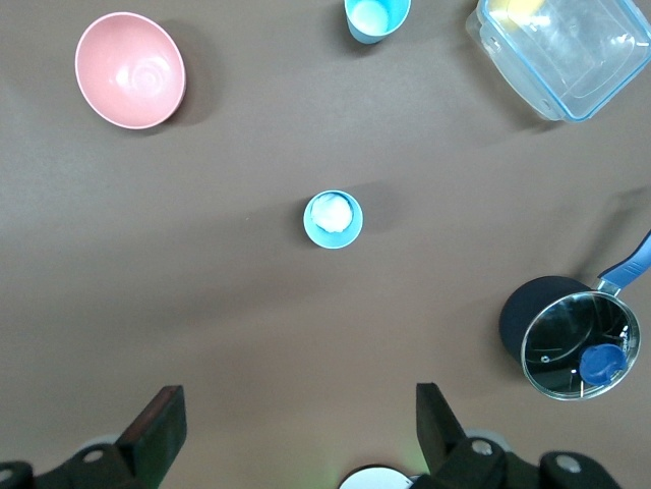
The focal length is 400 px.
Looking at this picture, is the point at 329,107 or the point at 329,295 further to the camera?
the point at 329,295

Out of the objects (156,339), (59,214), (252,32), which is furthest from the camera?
(156,339)

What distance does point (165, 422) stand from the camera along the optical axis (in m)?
0.132

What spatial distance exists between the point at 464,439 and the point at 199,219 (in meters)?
0.535

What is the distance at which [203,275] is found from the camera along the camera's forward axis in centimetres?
60.7

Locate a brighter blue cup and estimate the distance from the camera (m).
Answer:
(376, 15), 0.520 m

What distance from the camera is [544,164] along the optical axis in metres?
0.574

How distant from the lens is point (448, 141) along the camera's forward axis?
1.850ft

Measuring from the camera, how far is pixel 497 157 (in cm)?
57.1

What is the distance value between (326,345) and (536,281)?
34.7 cm

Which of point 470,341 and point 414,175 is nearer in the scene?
point 414,175

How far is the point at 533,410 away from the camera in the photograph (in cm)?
67.9

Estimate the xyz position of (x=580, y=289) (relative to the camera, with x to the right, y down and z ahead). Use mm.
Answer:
(357, 62, 553)

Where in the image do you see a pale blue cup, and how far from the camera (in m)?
(333, 218), 0.569 m

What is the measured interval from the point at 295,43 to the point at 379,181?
222 mm

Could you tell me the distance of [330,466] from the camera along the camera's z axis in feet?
2.298

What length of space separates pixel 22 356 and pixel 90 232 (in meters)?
0.247

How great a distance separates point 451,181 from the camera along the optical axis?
0.579 meters

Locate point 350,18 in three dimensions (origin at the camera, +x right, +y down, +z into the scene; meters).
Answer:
(0.027, -0.277, 0.478)
